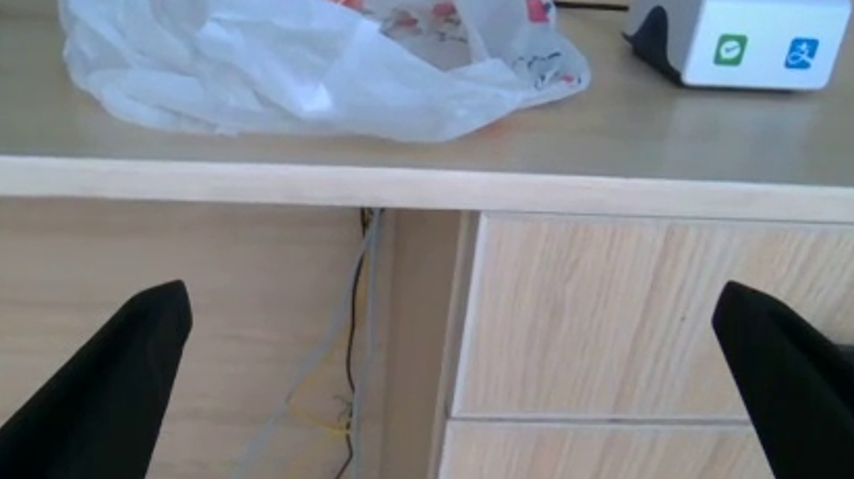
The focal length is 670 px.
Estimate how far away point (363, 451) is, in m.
1.04
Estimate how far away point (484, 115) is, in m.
0.28
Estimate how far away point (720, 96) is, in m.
0.42
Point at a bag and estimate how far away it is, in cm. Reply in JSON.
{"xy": [208, 50], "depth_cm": 25.2}
